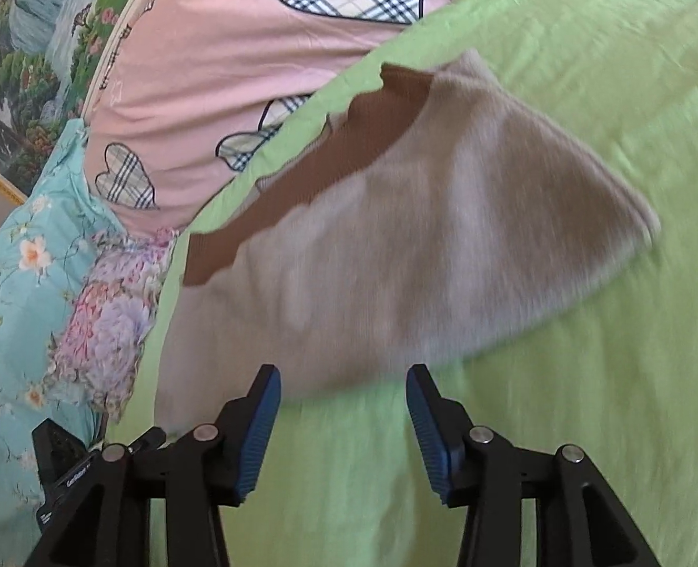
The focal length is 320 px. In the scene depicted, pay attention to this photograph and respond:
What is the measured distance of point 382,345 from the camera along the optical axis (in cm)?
16.7

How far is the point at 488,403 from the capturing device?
0.399 feet

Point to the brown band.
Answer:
(324,174)

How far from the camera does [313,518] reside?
144mm

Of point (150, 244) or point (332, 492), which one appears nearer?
point (332, 492)

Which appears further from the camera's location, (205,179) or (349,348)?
(205,179)

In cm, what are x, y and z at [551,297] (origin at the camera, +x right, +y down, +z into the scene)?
(8.3, 0.5, 11.4)

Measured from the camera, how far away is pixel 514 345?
125 millimetres

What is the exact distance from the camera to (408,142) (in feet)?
0.772

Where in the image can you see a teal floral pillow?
(3, 311)

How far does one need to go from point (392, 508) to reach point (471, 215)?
0.147 meters

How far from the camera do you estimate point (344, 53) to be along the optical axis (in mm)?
364

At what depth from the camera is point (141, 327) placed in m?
0.588

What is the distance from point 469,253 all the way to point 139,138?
60.3 cm

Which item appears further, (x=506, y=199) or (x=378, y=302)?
(x=378, y=302)

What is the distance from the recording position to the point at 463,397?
13.3 cm

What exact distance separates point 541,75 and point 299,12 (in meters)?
0.318

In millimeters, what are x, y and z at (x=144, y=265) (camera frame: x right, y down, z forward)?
(-471, -44, 642)

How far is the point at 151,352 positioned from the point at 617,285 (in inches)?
25.44
